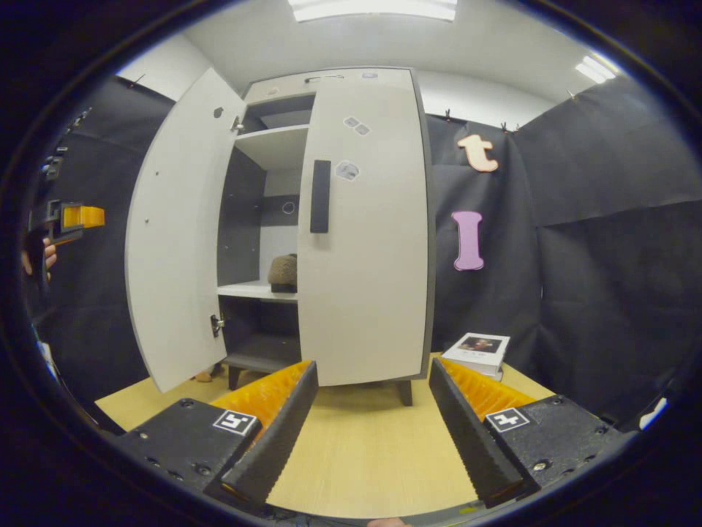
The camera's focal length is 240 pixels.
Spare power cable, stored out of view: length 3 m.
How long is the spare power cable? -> 3 m
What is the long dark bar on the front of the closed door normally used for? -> Pulling the door open
how much further is point (406,424) than the pale wood table seen at (366,446) from the cam
Use metres. A rough figure will do. Tell me briefly. -> Roughly 0.07 m.
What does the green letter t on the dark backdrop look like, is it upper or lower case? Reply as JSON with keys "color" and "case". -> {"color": "light orange/peach, not green", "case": "lower"}
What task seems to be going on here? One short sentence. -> A two-jaw gripper seems to be opening or closing the doors of a small cabinet.
Calculate the distance from the pale wood table seen at (366,446) to the white cabinet seen at (278,150). Use metres. A rough figure will do. Tell me briefly. -> Looks like 0.86 m.
